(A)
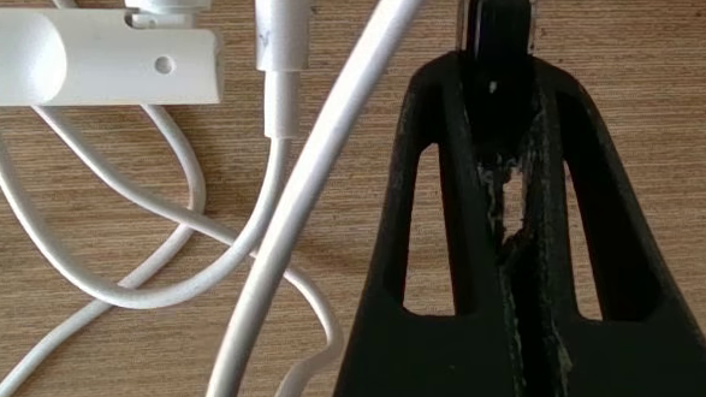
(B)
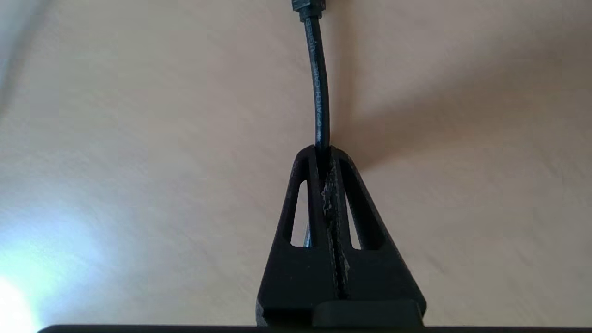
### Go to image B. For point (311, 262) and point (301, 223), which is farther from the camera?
Out of point (311, 262) and point (301, 223), the one further from the camera is point (301, 223).

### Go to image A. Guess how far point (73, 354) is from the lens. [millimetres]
Point (73, 354) is at a depth of 157 millimetres.

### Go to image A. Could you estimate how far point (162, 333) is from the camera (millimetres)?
Point (162, 333) sits 158 millimetres from the camera.

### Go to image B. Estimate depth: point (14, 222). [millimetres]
Looking through the camera, point (14, 222) is about 163 millimetres away.

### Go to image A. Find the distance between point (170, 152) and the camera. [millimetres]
Point (170, 152) appears at a camera distance of 147 millimetres.

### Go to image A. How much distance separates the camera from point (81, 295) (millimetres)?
The image puts point (81, 295) at a depth of 155 millimetres.

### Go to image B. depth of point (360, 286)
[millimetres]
Relative to the camera, point (360, 286) sits at a depth of 74 millimetres.

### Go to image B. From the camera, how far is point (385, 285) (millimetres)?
Looking through the camera, point (385, 285) is about 74 millimetres away.

